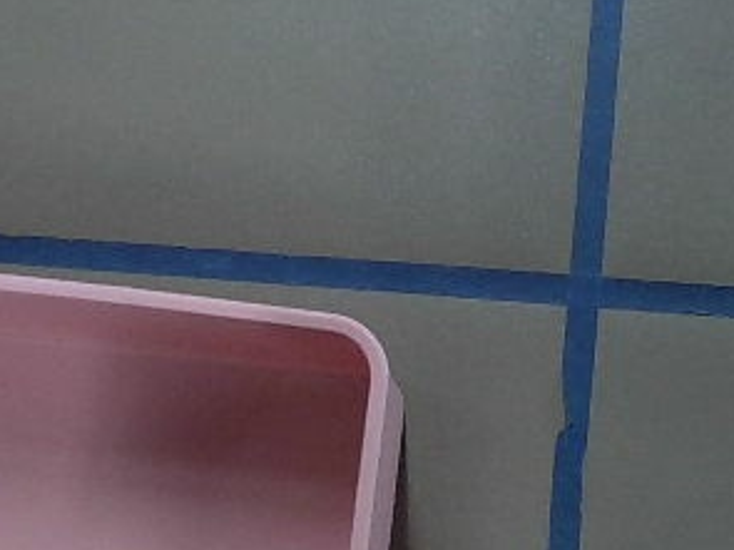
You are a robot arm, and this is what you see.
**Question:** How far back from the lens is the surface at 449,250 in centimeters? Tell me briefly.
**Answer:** Around 37.6 centimetres.

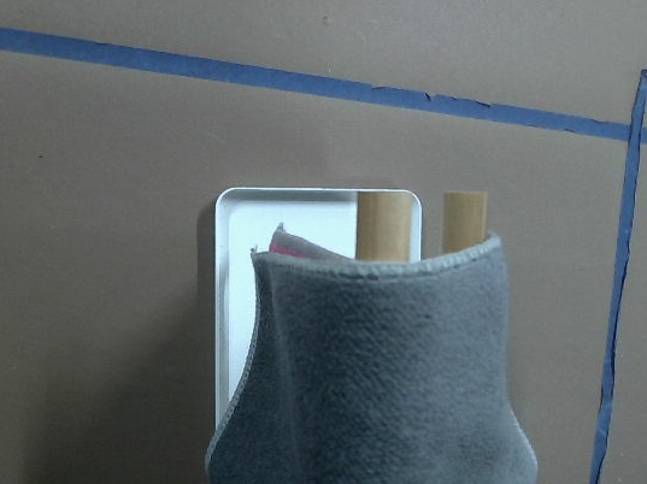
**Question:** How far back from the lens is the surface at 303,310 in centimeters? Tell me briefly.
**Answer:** Around 12.0 centimetres.

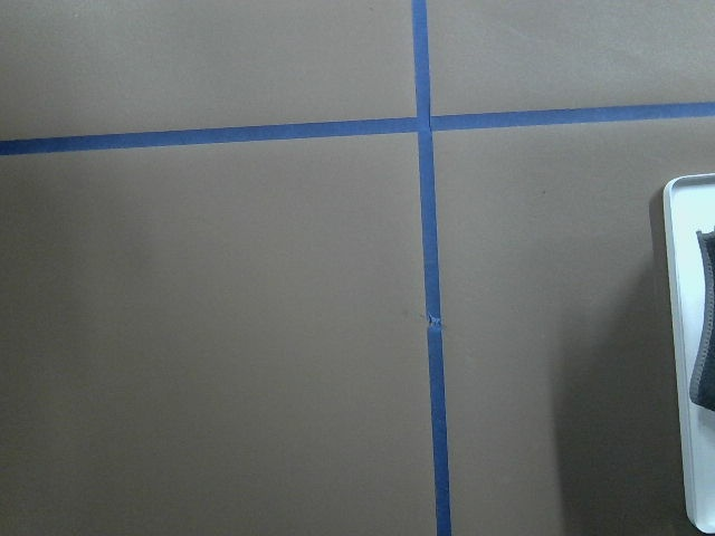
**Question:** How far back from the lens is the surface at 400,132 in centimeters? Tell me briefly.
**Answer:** Around 34.9 centimetres.

